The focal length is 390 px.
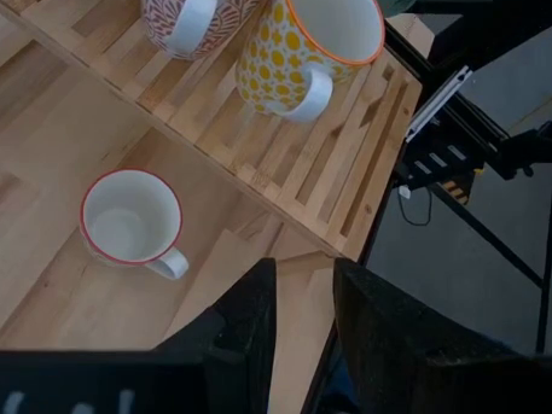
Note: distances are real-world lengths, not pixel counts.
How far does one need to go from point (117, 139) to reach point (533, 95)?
3123 mm

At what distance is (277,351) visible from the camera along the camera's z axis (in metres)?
0.464

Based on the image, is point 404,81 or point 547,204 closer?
point 404,81

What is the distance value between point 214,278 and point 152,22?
0.280 meters

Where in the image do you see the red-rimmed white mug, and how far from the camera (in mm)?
[131, 219], 417 mm

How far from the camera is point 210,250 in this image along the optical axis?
0.467m

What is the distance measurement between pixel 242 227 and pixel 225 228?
0.023m

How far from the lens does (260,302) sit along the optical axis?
3.01 inches

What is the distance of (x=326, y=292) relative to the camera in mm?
520

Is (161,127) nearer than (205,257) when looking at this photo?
Yes

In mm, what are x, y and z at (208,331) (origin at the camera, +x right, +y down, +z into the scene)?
(-11, 21, 64)

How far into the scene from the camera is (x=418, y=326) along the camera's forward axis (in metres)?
0.067

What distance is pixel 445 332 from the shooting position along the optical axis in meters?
0.064

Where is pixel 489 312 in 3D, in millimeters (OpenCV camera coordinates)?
(1092, 538, 1988)

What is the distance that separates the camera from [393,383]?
6.7cm

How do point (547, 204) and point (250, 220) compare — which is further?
point (547, 204)

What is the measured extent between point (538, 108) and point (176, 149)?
10.039 ft

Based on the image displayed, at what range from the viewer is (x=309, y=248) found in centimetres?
53.3
